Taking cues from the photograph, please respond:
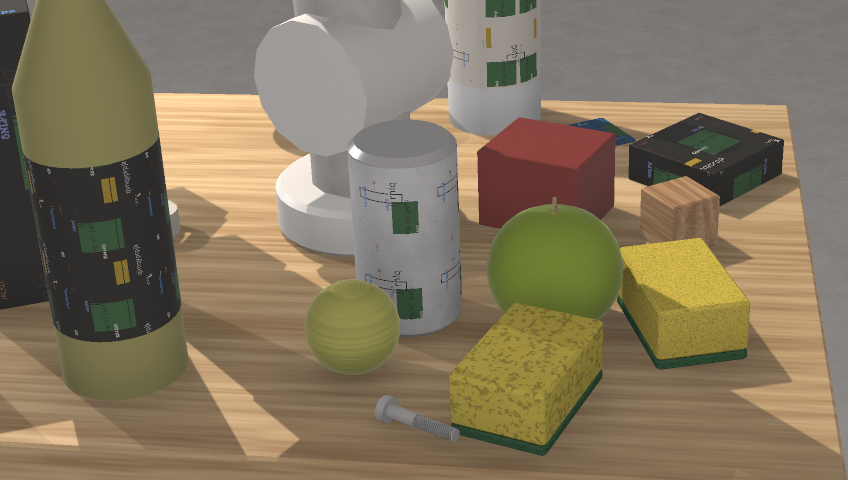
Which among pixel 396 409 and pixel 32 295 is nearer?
pixel 396 409

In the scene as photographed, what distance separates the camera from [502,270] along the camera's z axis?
2.961 feet

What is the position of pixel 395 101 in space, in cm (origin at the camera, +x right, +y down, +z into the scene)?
(-1.9, -9.2, 100.3)

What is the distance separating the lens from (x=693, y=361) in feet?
2.926

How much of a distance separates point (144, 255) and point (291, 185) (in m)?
0.220

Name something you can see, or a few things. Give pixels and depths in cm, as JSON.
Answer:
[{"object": "sponge", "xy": [683, 304], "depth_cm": 88.0}, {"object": "bolt", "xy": [416, 420], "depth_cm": 83.7}]

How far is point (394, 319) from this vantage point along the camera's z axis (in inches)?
34.74

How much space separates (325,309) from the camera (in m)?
0.873

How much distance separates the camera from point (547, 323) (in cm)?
86.8

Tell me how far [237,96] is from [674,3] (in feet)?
7.431

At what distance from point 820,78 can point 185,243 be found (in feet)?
7.078

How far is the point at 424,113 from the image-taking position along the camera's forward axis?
1259mm

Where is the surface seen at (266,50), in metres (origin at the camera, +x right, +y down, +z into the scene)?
(-0.105, -0.126, 1.003)

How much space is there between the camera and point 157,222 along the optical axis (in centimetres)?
85.7

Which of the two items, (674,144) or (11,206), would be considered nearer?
(11,206)

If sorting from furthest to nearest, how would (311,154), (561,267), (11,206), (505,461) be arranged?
(311,154) > (11,206) > (561,267) > (505,461)

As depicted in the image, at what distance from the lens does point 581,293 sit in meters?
0.890

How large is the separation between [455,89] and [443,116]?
4.4 cm
